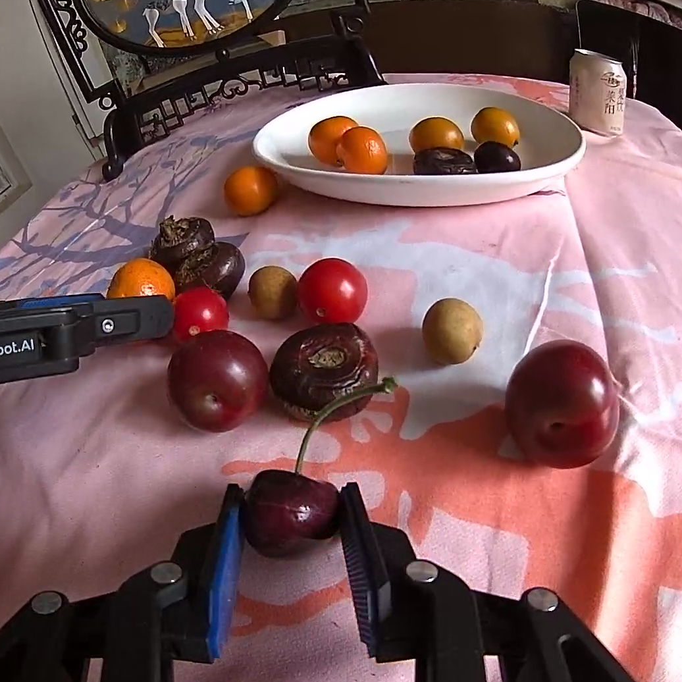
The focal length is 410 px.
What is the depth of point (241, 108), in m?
0.488
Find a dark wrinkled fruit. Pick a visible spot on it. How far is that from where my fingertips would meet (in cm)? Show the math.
Where the fingertips would meet: at (298, 505), depth ≈ 12.9 cm
Dark wrinkled fruit: at (327, 360), depth ≈ 14.6 cm
Ahead = object depth − fingertip depth = 14.6 − 12.9 = 1.7 cm
Right of the fingertips ≈ 1.1 cm
Down from the fingertips ≈ -4.9 cm
Straight-line distance = √(ahead² + right² + down²) = √(1.7² + 1.1² + (-4.9)²) = 5.3 cm
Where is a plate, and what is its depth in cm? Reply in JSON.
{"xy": [550, 149], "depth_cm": 21.5}
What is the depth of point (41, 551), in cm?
14.2
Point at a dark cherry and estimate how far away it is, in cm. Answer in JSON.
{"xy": [492, 155], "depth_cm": 19.6}
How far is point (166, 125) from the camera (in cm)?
46.8
